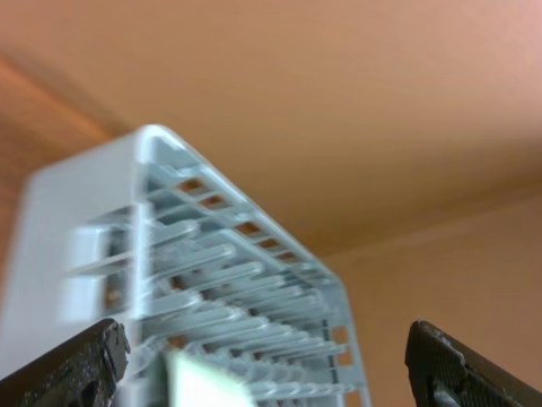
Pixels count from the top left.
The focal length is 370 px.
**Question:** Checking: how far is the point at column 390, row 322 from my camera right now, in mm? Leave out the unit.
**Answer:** 694

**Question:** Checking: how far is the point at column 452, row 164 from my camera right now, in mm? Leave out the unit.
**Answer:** 528

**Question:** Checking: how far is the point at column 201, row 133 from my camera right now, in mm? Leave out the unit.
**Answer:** 389

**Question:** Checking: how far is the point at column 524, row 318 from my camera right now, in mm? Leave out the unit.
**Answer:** 614

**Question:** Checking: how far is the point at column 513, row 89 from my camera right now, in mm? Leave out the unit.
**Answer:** 396

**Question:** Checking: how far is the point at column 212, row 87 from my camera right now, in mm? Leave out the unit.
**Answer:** 334

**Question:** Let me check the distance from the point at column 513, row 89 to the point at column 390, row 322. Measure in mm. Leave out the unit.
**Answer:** 460

